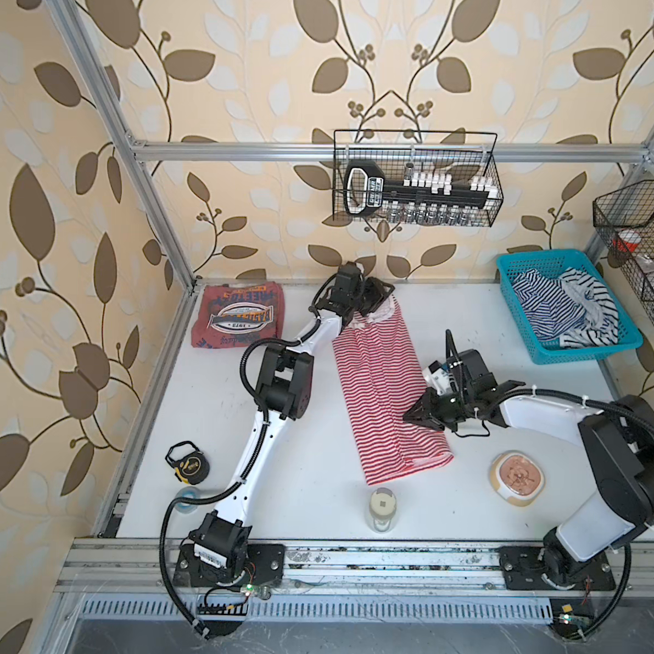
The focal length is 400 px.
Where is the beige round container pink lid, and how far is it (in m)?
(518, 478), 0.835 m
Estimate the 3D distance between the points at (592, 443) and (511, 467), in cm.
39.7
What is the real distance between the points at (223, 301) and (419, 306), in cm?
56.4
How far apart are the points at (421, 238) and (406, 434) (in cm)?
54.4
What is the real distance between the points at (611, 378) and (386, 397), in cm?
61.5
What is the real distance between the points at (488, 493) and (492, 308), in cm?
52.5
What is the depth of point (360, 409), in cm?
95.5
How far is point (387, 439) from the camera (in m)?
0.912
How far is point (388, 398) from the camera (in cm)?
97.8
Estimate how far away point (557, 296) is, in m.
1.134
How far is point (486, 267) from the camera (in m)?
1.219
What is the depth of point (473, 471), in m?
0.869
